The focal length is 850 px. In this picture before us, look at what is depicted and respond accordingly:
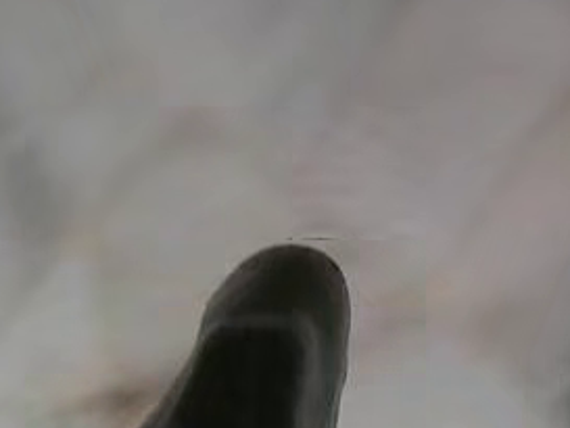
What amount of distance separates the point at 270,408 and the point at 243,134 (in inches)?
27.02

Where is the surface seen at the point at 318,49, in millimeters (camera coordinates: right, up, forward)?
(30, 145, 743)

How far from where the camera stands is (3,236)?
0.795 metres

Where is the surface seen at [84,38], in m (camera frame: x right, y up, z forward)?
(-0.177, 0.158, 0.797)

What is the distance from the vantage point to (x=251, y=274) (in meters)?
0.091

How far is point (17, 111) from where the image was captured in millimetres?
805

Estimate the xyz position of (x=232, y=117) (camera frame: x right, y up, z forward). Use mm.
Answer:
(-43, 84, 752)

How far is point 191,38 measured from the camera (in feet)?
2.534

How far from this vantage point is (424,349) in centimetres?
65.5

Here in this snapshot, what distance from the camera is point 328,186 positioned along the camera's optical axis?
71.5cm

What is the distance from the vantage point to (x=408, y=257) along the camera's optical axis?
67.6 cm

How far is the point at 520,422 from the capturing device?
62.4 cm

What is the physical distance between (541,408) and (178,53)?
0.438 m

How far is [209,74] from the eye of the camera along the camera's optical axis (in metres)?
0.764

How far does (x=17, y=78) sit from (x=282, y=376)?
788 mm

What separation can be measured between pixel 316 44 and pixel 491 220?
0.222 m
